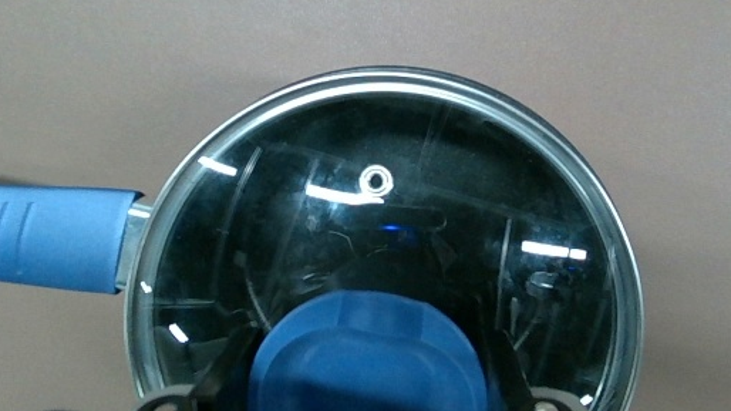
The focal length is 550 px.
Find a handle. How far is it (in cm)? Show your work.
Position in the image: (33, 231)
Edge pixels: (43, 286), (49, 186)
Span in pixels = √((49 - 43)² + (286 - 186)²) = 100 px
True span ≈ 3.5 cm
Distance = focal length · true span / span in pixels = 550 · 3.5 / 100 = 19.2 cm
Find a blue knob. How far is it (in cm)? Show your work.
Position in the image: (371, 380)
Edge pixels: (249, 385), (487, 385)
Span in pixels = 487 - 249 = 238 px
True span ≈ 5.6 cm
Distance = focal length · true span / span in pixels = 550 · 5.6 / 238 = 12.9 cm
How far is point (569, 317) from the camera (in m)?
0.176
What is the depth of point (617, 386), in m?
0.173
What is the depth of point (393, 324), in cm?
13.0
